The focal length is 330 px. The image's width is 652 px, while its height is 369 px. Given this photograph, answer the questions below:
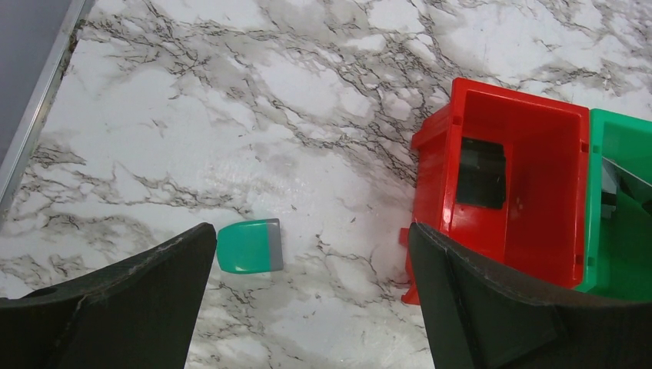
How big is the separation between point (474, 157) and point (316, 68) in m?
0.176

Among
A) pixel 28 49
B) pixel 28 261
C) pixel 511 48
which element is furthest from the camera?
pixel 511 48

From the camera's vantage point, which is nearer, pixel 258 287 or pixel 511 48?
pixel 258 287

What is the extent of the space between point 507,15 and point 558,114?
15.8cm

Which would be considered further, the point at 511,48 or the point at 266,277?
the point at 511,48

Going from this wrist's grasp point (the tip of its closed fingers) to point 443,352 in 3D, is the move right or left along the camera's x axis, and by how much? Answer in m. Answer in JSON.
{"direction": "right", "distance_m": 0.045}

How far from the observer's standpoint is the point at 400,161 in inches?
12.54

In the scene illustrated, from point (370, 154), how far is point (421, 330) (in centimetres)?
16.9

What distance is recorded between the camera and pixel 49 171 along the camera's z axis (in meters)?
0.270

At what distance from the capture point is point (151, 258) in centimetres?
9.8

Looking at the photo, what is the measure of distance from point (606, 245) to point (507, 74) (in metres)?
0.205

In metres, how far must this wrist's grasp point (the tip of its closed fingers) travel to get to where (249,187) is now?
0.159

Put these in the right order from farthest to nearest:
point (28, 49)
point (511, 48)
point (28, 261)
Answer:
point (511, 48)
point (28, 49)
point (28, 261)

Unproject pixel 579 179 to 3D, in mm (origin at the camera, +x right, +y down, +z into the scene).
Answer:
(195, -7, 257)

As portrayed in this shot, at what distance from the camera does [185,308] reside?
0.382 ft

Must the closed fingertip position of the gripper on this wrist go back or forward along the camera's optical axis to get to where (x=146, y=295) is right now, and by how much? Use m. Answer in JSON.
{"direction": "back", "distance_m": 0.058}

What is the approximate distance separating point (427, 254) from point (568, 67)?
0.363 metres

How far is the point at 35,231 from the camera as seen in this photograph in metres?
0.264

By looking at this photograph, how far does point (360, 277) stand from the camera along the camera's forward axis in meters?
0.301

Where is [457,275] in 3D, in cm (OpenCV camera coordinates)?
(3.7, 2.6, 9.7)

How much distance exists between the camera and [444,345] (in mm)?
107

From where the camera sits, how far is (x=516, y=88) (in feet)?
1.140

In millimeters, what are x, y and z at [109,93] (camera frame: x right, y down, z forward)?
(-189, -82, 284)

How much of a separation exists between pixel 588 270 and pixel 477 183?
11.3cm

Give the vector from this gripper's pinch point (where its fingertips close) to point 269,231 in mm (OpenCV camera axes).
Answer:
(-42, 16, 122)

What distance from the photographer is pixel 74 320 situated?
0.213 ft

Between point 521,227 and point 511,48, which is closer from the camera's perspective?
point 521,227
